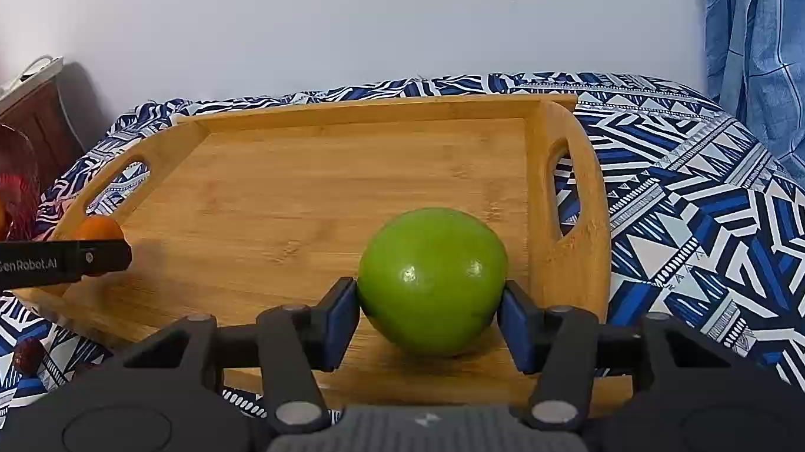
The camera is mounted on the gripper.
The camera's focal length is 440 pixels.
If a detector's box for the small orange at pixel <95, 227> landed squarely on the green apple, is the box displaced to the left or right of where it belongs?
Right.
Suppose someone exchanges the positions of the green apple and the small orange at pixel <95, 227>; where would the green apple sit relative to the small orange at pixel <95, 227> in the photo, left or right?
Left.
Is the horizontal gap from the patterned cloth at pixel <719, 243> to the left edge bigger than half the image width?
Yes.
